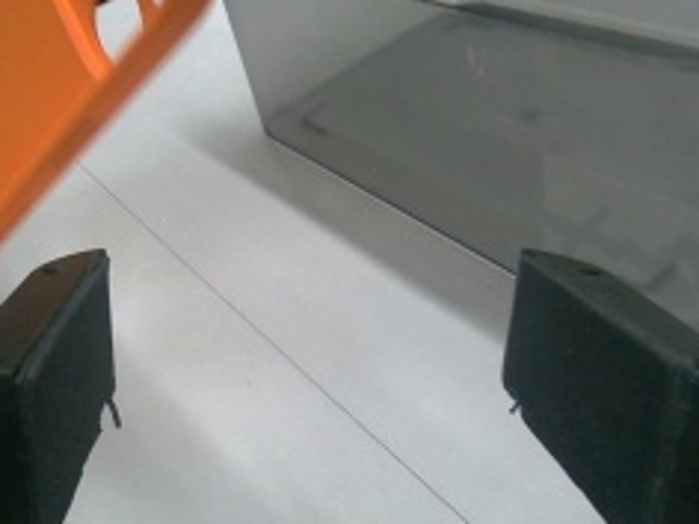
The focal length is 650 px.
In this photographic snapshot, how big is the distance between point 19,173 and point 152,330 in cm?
11.4

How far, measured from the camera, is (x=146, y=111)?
378 mm

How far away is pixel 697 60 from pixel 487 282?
10.9 cm

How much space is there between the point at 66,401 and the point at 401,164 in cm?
19.8

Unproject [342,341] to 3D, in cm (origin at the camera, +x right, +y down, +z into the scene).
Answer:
(-0.4, 2.9, 23.2)

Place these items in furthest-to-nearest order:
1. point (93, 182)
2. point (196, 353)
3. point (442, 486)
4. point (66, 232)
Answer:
point (93, 182) → point (66, 232) → point (196, 353) → point (442, 486)

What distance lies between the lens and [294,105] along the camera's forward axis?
0.957 feet

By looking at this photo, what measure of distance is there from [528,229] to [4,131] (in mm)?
164

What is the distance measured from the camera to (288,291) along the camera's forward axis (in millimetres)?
254

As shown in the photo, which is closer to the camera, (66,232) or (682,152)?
(682,152)

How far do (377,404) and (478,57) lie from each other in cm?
11.0

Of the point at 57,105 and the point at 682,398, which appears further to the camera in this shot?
the point at 57,105

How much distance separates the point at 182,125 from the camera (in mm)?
358

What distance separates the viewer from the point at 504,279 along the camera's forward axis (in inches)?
9.54

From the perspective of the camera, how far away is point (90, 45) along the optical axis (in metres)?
0.14

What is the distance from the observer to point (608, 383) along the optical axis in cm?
8.7

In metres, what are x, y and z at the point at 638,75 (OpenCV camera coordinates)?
(0.065, -0.043, 0.158)

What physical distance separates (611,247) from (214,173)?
0.621 ft

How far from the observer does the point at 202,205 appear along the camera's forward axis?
30.2cm

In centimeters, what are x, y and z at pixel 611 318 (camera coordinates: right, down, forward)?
(3.2, 0.7, 8.6)

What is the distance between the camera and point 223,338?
0.24 metres

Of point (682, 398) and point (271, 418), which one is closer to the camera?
point (682, 398)

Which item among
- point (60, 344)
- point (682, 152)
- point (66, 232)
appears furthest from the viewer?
point (66, 232)
